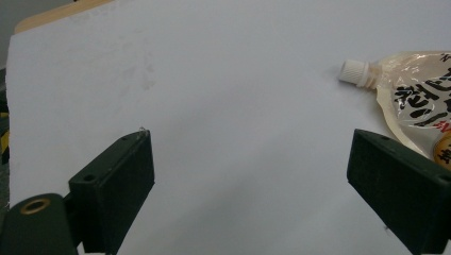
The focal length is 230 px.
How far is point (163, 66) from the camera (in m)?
0.23
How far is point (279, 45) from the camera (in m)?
0.23
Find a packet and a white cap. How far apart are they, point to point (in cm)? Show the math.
Packet: at (408, 77), depth ≈ 17.7 cm
White cap: at (354, 68), depth ≈ 18.0 cm
Difference across the image ≈ 4.1 cm
Depth difference = 18.0 − 17.7 = 0.3 cm
Total distance = √(difference across the image² + depth difference²) = √(4.1² + 0.3²) = 4.1 cm
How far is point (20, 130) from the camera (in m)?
0.20
